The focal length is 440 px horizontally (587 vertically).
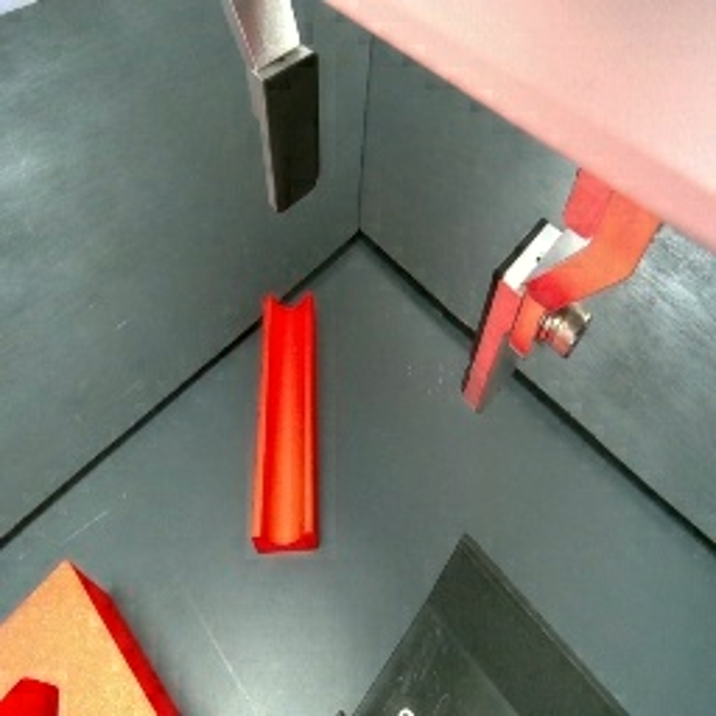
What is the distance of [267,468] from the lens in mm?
288

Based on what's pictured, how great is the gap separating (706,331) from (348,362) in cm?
24.2

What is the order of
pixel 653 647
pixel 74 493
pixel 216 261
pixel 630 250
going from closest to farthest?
pixel 630 250, pixel 653 647, pixel 74 493, pixel 216 261

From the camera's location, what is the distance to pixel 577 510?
29.4 centimetres

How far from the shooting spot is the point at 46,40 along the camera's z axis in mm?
278

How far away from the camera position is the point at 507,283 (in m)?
0.107

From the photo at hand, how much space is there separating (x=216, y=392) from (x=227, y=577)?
107 millimetres

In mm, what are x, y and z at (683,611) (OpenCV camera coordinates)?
(204, 114, 265)

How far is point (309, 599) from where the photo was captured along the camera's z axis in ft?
0.878

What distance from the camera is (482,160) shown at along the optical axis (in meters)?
0.351

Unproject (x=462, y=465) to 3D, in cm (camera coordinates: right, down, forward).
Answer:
(8.0, 5.5, 30.9)

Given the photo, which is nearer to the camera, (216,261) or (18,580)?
(18,580)

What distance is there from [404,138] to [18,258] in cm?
29.8

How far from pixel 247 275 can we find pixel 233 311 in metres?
0.025

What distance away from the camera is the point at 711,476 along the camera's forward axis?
276mm

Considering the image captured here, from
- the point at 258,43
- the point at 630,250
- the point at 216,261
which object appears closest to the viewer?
the point at 630,250

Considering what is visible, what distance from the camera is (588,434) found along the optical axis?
12.60 inches

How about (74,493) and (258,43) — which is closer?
(258,43)

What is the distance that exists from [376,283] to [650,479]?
0.232m

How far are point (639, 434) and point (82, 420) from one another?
1.244 ft

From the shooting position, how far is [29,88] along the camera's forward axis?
27.5 centimetres

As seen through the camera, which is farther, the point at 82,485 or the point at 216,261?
the point at 216,261

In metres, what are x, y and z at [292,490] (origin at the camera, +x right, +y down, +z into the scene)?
(-0.038, 0.064, 0.289)
